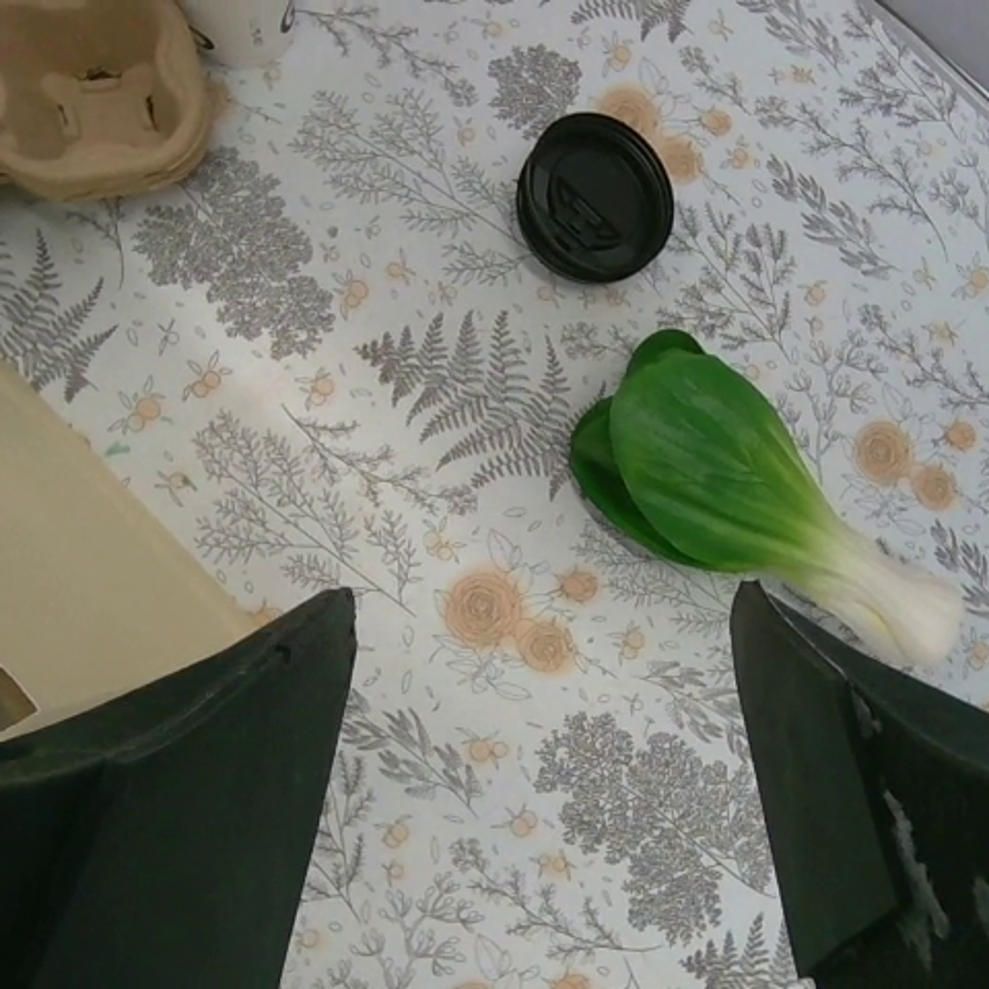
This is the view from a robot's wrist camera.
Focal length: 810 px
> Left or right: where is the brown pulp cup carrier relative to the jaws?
It's left for the brown pulp cup carrier.
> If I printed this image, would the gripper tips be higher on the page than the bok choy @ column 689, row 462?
No.
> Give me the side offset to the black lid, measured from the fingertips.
My estimate is 2.5cm right.
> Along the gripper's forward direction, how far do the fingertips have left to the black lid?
36.0cm.
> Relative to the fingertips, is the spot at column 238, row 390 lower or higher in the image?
The spot at column 238, row 390 is higher in the image.
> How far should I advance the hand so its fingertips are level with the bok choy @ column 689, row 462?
That'd be 20.1cm.
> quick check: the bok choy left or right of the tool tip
Right, as far as I can tell.
